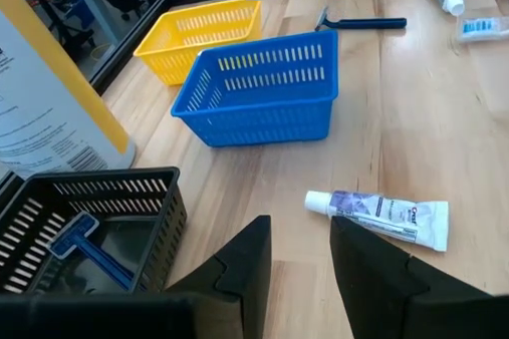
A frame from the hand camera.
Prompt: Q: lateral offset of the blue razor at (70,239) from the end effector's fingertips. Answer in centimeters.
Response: 18.8 cm left

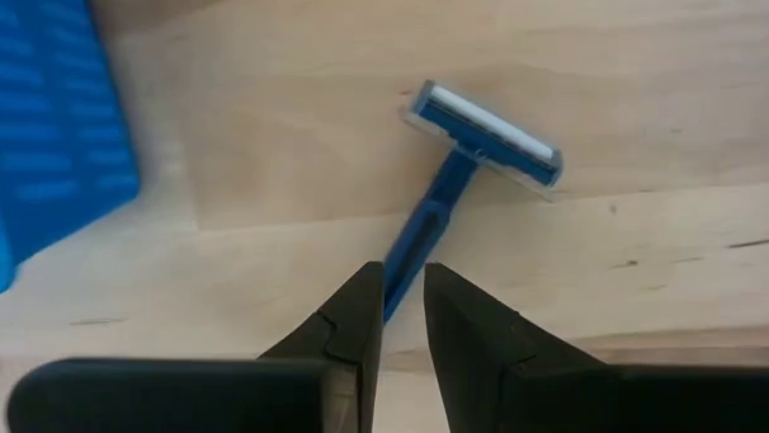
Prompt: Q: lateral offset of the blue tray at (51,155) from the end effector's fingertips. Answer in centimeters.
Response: 9.2 cm left

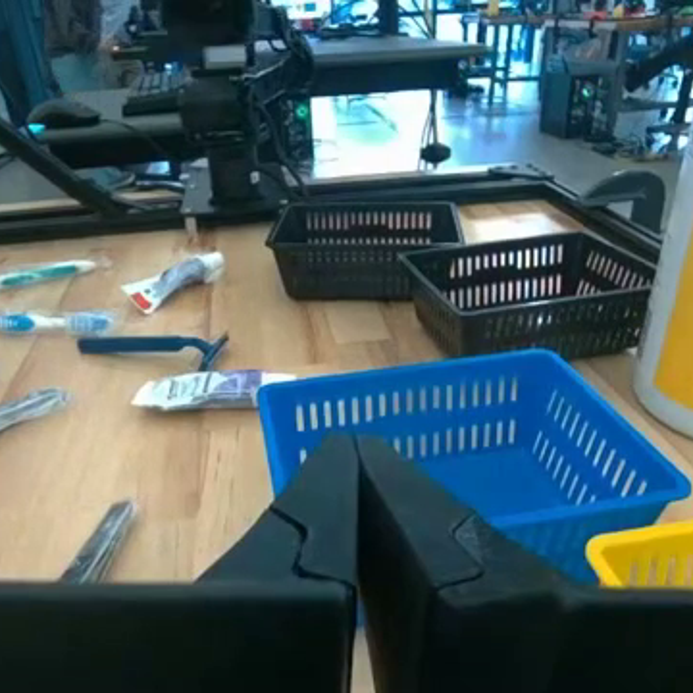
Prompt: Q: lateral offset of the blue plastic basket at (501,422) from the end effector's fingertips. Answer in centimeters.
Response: 9.4 cm right

